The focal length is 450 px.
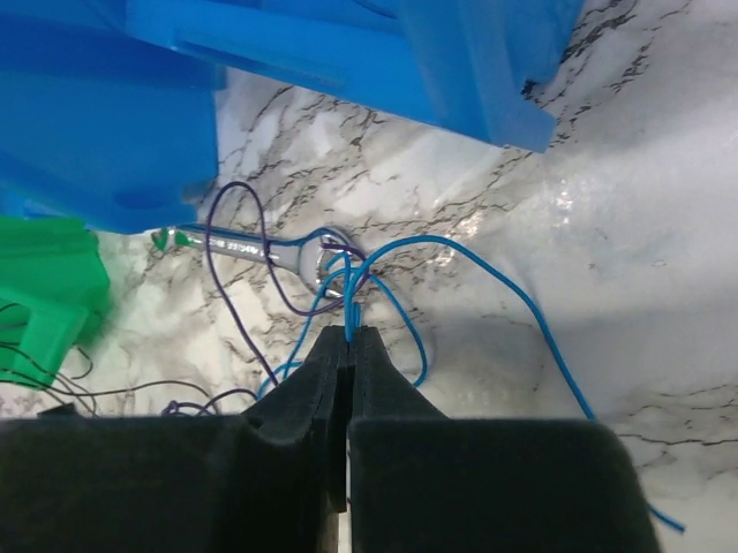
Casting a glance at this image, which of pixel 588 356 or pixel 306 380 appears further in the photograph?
pixel 588 356

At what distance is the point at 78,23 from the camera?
0.159m

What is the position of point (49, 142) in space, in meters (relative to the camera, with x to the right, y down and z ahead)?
(-0.113, -0.048, 0.156)

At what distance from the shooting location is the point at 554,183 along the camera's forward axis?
13.0cm

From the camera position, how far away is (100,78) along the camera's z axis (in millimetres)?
169

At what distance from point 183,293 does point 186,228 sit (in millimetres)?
39

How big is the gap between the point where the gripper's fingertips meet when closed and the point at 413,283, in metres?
0.031

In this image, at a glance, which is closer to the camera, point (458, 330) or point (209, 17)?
point (209, 17)

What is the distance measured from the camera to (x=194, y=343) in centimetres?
25.8

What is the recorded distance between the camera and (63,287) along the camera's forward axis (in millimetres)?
284

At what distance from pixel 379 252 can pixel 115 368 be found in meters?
0.261

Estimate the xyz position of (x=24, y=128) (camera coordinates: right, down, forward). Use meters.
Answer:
(-0.116, -0.050, 0.150)

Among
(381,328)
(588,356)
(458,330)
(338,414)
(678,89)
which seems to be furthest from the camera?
(381,328)

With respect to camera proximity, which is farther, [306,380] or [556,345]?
[556,345]

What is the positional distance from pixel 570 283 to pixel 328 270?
92mm

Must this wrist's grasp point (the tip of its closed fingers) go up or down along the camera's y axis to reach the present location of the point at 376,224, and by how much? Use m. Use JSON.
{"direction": "up", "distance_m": 0.040}

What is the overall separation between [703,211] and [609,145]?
0.092 feet

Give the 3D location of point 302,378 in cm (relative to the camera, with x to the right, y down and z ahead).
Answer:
(-1.5, 2.1, 9.8)

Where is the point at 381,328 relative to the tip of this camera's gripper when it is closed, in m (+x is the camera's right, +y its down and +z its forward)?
(0.010, 0.000, 0.026)

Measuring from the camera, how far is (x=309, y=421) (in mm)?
75

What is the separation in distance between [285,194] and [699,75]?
0.147 meters

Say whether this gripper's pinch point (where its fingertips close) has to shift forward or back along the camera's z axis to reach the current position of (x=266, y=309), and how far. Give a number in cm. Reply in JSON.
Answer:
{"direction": "forward", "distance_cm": 6.6}

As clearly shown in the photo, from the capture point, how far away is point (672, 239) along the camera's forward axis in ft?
0.375

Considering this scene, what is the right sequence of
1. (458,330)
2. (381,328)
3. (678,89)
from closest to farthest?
1. (678,89)
2. (458,330)
3. (381,328)

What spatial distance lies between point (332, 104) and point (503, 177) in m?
0.076

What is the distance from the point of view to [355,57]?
0.323 feet

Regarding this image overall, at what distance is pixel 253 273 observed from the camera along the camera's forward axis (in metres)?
0.218
